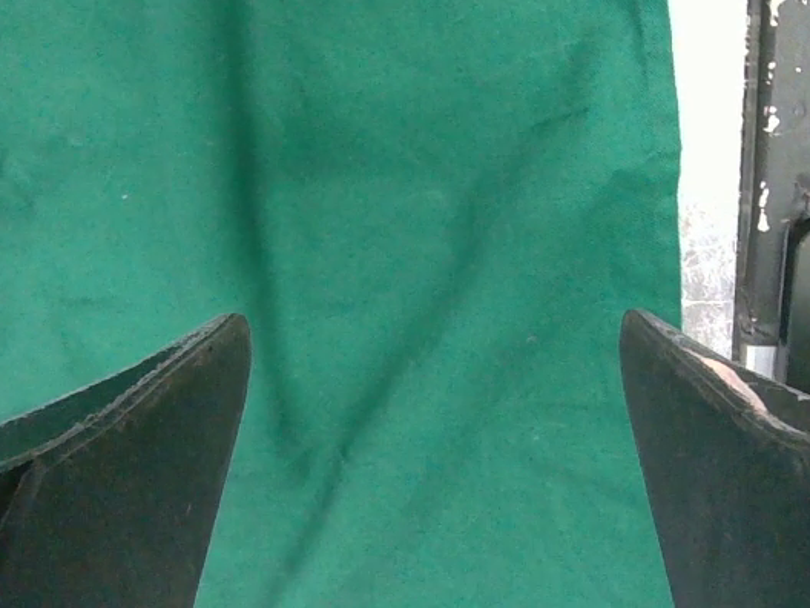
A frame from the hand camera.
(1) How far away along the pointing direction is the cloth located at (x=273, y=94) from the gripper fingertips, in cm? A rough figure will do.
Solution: 11 centimetres
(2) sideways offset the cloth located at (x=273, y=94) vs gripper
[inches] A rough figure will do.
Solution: left 2 inches
